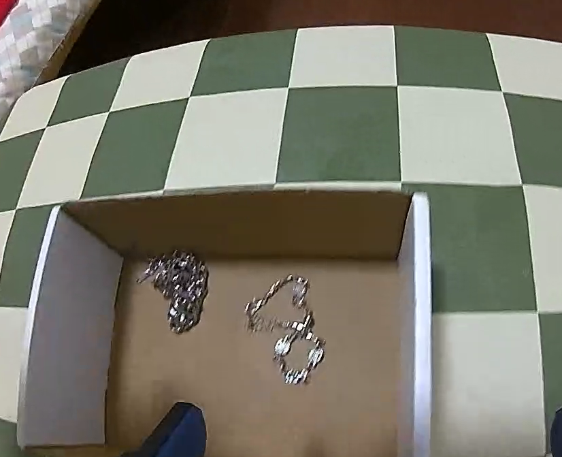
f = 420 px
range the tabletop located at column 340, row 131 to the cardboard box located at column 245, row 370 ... 151 mm.
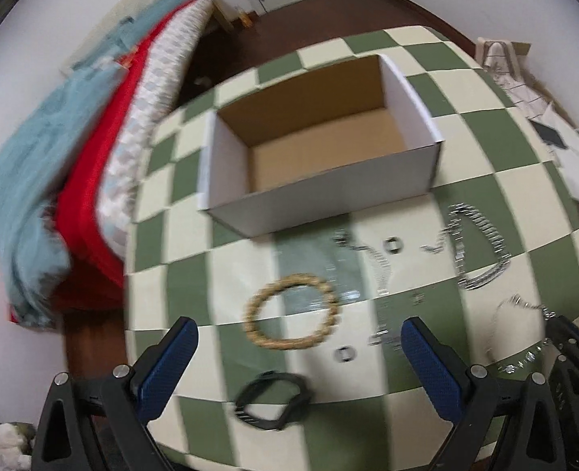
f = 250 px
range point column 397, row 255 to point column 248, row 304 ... 133 mm.
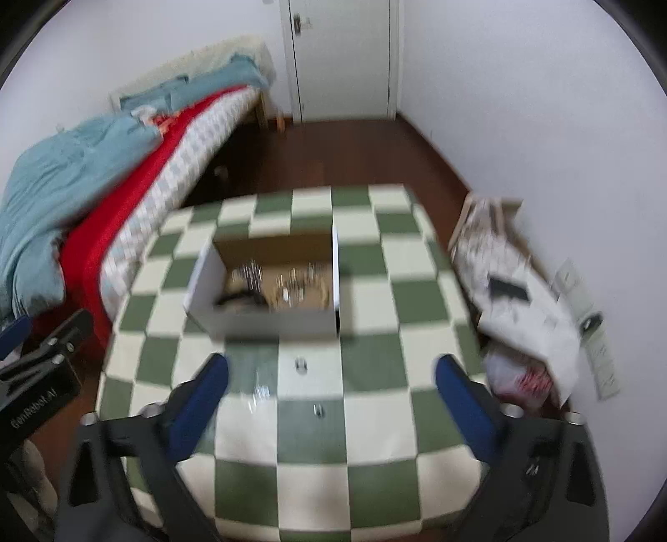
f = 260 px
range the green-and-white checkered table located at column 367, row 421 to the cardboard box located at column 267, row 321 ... 153 mm.
